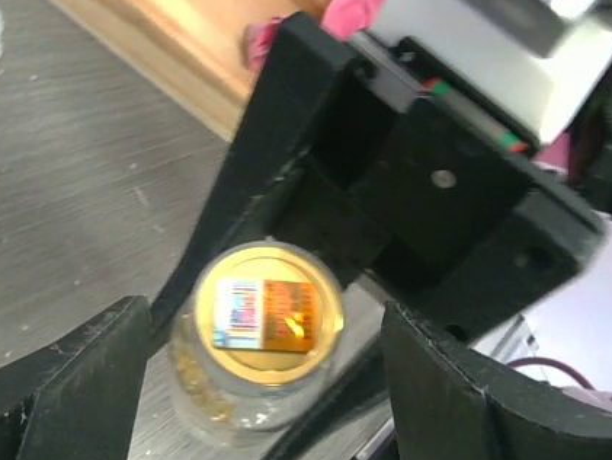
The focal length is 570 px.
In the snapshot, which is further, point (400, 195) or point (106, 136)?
point (106, 136)

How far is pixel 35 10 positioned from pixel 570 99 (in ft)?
1.284

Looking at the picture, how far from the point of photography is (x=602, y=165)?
0.209 meters

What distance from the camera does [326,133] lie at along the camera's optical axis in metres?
0.184

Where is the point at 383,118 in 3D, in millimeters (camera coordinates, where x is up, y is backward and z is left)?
(33, -171, -23)

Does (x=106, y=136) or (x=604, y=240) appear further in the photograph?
(x=106, y=136)

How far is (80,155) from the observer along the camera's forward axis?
0.395 meters

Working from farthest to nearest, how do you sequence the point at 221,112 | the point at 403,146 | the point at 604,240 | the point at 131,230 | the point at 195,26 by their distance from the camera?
the point at 195,26 > the point at 221,112 > the point at 131,230 > the point at 403,146 > the point at 604,240

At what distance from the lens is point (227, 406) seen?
14.6 cm

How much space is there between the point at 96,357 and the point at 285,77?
0.093m

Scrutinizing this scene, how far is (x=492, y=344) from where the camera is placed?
2.248 feet

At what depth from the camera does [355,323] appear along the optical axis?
533mm

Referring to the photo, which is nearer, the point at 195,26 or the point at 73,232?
the point at 73,232

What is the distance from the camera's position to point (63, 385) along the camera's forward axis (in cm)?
8.5

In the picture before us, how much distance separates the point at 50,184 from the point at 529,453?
372 mm

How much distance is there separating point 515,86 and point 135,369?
0.392 ft

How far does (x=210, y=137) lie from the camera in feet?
1.593

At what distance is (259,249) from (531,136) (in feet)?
0.263

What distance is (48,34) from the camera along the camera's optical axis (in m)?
0.410

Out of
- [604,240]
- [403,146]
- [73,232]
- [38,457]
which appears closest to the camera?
[38,457]

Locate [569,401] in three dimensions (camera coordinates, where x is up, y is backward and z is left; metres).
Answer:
(-0.026, -0.087, -0.040)

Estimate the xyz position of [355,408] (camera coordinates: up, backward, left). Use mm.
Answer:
(-55, -174, -15)

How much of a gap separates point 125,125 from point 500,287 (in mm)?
349
